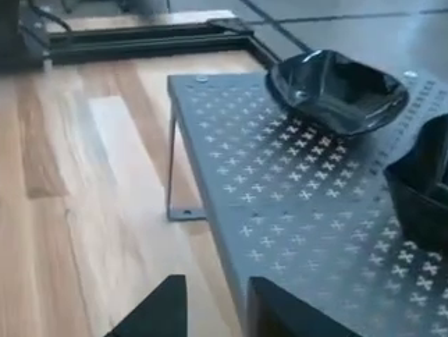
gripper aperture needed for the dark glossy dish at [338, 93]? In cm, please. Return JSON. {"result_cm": 8.1}
